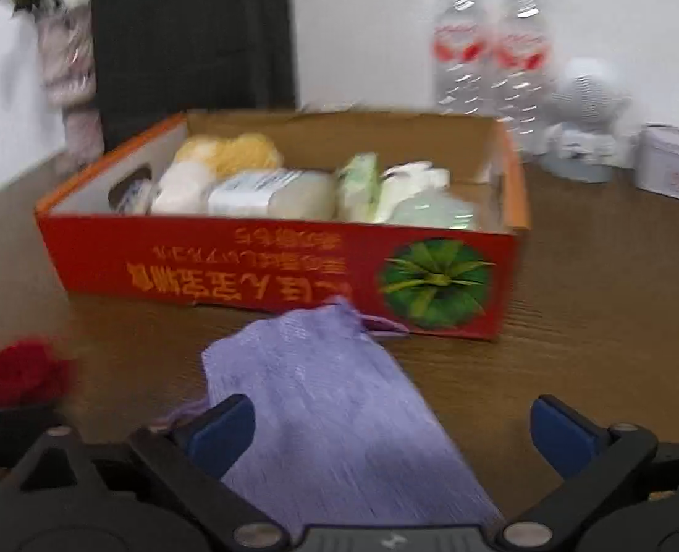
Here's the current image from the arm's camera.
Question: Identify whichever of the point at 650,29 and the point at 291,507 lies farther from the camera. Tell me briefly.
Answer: The point at 650,29 is the farther one.

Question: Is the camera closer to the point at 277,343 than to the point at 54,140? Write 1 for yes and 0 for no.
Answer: 1

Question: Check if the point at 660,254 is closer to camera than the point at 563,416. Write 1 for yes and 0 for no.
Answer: 0

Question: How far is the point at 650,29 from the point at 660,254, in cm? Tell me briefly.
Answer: 28.6 centimetres or so.

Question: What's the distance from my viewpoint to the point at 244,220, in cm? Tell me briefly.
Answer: Depth: 23.5 centimetres.

